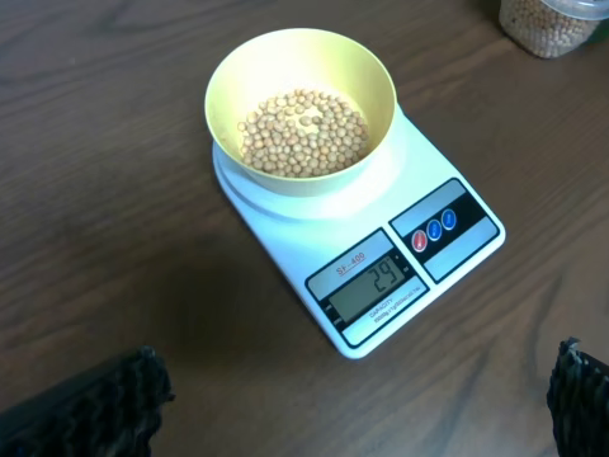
| the white scale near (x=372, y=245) lateral displacement from the fingertips (millimetres; count right as positive) | +7 |
| the pale-yellow bowl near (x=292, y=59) sideways distance from gripper (millimetres; positive means right) | -50 |
| Hand cam up/down from the gripper's centerline for the pale-yellow bowl | up |
